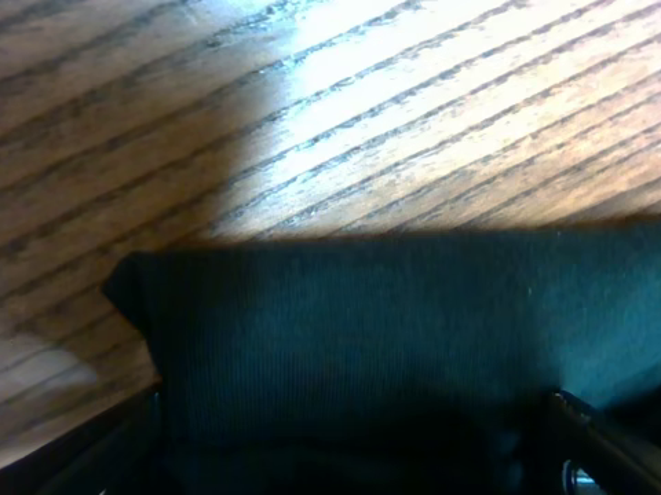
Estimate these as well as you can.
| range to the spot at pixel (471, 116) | 9.8 cm |
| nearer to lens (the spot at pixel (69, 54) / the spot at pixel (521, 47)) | the spot at pixel (69, 54) |
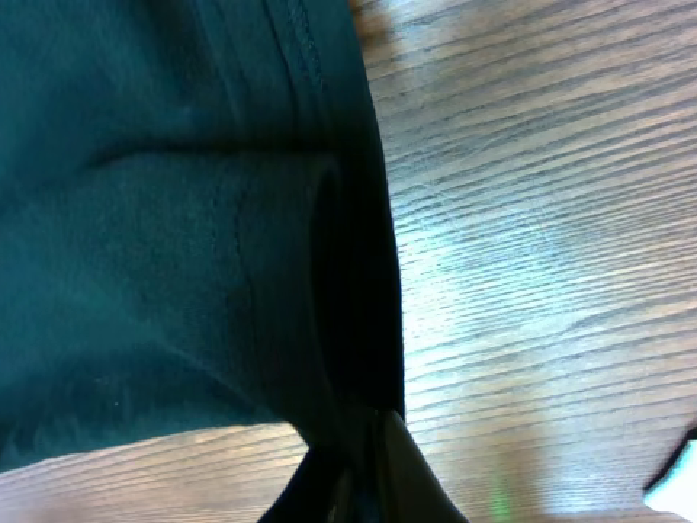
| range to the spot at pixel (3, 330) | 24.4 cm |
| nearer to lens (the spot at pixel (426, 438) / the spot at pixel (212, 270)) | the spot at pixel (212, 270) |
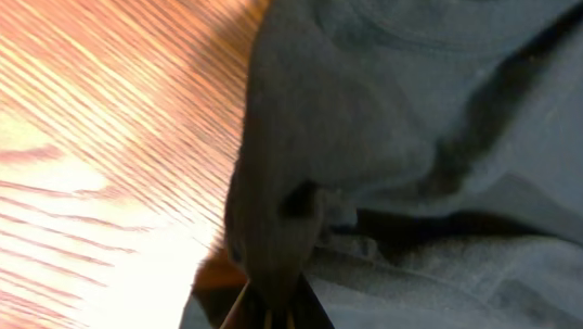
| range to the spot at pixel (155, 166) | 15.8 cm |
